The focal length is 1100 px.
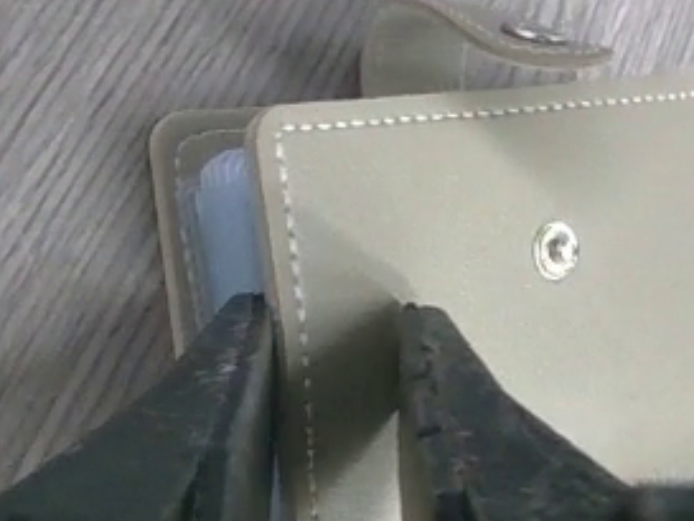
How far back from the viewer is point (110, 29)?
0.518 ft

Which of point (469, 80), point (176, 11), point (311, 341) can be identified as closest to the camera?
point (311, 341)

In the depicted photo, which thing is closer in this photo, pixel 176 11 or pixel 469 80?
pixel 176 11

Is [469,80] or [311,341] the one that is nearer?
[311,341]

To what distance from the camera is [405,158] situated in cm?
14.7

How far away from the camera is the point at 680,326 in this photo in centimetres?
18.4

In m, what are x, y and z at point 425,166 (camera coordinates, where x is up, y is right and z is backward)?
(0.013, 0.011, -0.149)

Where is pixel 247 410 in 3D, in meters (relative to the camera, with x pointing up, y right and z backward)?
(-0.014, -0.009, -0.106)

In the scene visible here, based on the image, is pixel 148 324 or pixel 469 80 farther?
pixel 469 80

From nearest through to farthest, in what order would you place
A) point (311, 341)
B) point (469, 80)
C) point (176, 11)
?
point (311, 341), point (176, 11), point (469, 80)

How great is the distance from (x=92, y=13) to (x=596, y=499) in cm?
10.8

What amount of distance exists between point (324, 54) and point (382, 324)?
5.5 centimetres

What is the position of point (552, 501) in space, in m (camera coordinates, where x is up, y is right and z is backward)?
(-0.017, 0.015, -0.079)

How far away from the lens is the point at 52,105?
15.1cm

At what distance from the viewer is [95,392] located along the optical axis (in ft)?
0.500

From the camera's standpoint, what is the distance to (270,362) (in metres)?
0.129

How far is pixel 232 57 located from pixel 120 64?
1.9 cm

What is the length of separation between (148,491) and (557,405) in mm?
99

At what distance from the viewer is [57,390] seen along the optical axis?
14.9 cm

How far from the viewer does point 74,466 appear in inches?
3.45

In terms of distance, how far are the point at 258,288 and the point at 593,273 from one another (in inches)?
2.19

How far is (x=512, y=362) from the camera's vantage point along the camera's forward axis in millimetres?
162

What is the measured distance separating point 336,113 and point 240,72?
0.035 m
